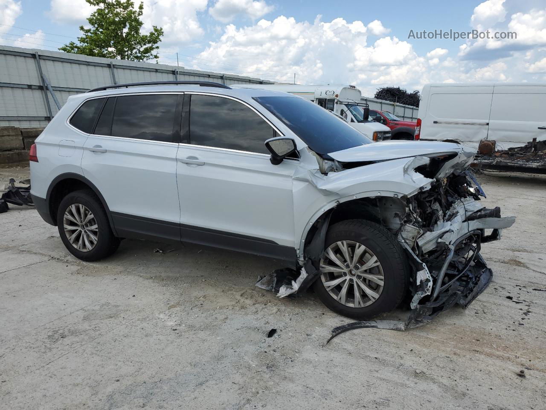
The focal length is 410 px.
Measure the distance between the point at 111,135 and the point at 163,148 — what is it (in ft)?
2.54

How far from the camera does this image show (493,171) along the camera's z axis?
39.2ft

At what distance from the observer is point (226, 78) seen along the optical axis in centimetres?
1962

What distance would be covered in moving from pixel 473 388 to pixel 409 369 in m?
0.39

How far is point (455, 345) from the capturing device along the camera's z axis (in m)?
3.00

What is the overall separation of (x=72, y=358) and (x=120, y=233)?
1.72m

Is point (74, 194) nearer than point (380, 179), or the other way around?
point (380, 179)

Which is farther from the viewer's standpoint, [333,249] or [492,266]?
[492,266]

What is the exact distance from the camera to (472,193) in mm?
4035

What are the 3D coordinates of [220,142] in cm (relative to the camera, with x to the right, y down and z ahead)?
(-48, -58, 375)

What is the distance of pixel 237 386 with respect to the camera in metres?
2.57

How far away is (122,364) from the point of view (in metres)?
2.81

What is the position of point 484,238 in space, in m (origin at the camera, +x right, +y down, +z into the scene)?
(2.05, 0.32, 3.95)

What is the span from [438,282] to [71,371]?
272 cm

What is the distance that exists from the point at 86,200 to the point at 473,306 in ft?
13.2

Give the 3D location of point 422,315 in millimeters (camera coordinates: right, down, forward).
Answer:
(1175, 870, 3199)

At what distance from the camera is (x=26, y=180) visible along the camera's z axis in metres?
7.55

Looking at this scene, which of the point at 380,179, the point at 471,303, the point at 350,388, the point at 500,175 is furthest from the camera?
the point at 500,175

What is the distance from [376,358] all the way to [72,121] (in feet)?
13.3

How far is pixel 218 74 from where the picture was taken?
18.9 metres

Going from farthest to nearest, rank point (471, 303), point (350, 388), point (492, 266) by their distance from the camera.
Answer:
point (492, 266), point (471, 303), point (350, 388)

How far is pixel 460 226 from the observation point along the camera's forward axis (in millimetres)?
3424
